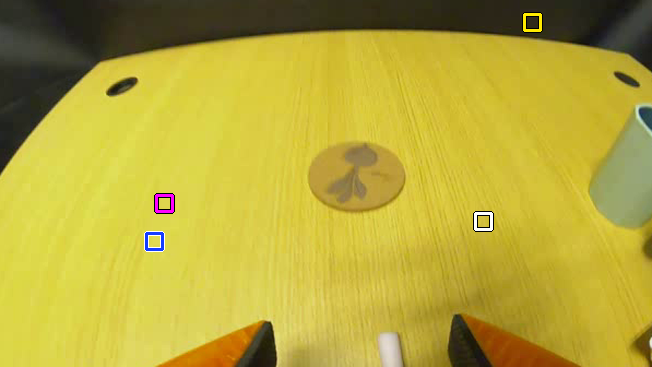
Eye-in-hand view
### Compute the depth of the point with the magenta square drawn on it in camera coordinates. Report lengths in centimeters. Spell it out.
twenty-nine centimetres

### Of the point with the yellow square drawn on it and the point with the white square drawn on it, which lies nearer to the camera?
the point with the white square drawn on it

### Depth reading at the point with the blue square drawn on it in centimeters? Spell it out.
twenty-six centimetres

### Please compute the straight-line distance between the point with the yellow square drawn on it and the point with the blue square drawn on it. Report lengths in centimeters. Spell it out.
seventy-one centimetres

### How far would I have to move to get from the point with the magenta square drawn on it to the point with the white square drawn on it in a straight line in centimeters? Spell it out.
twenty-seven centimetres

